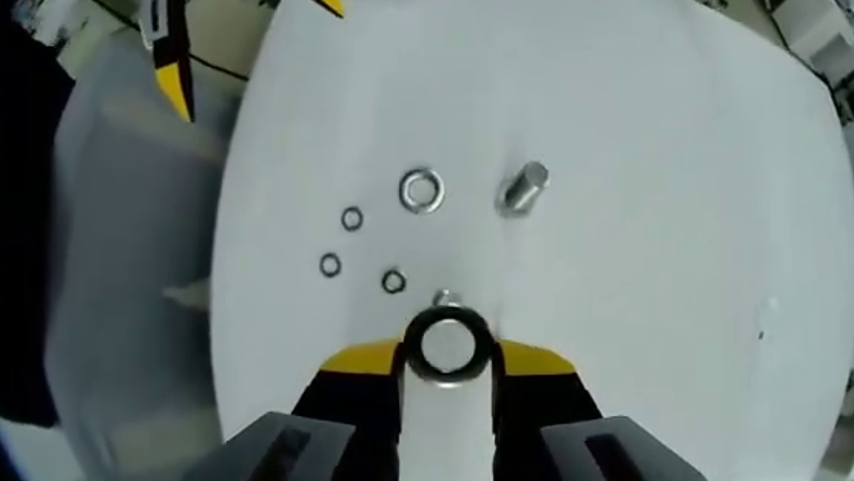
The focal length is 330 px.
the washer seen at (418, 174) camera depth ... 258mm.
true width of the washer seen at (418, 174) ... 35mm.
